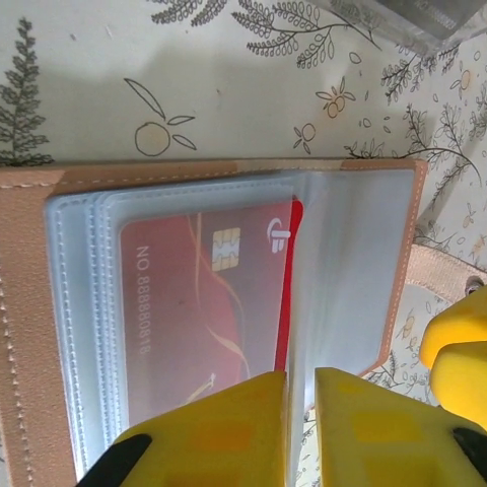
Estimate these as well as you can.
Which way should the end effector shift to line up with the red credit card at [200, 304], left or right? Easy: left.
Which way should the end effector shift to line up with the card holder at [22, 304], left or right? Easy: left.
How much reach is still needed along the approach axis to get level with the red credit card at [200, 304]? It's 1.5 cm.
